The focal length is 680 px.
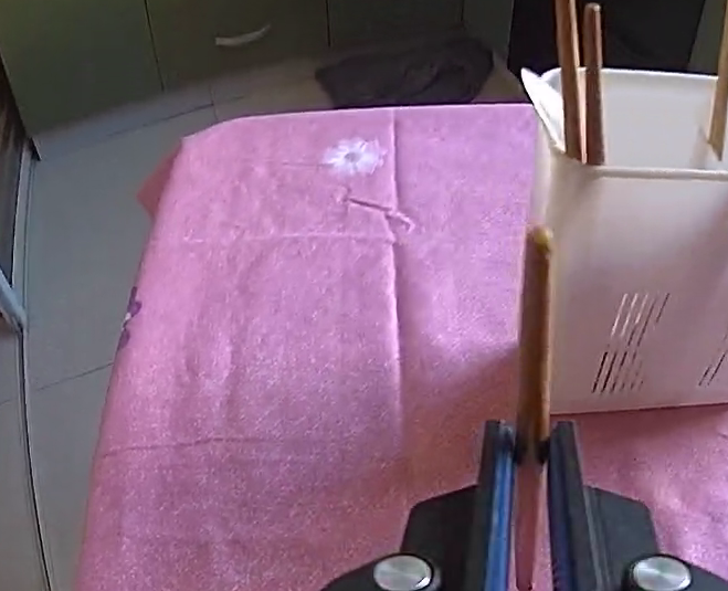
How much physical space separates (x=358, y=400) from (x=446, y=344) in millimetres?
56

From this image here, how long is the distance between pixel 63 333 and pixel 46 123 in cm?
67.0

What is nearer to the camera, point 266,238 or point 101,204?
point 266,238

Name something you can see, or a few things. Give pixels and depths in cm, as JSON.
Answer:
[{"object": "utensil holder", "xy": [699, 272], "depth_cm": 23.2}, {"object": "bench", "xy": [313, 327], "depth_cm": 37.1}]

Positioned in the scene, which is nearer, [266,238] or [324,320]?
[324,320]

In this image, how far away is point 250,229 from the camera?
42.6 centimetres

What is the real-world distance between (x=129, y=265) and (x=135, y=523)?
48.45 inches

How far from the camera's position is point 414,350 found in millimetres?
354

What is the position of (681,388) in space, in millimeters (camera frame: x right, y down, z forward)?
(150, 46, 298)

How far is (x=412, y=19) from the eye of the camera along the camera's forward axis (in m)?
1.830

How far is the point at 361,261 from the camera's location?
40.0 centimetres

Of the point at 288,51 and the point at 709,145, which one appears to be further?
the point at 288,51

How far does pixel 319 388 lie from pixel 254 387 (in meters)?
0.034

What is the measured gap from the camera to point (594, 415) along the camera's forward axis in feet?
1.045

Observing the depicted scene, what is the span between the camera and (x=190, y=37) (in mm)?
1649

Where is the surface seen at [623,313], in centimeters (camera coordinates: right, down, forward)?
(10.2, 0.7, 25.4)

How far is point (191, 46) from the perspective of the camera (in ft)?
5.477

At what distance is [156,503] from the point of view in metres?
0.308
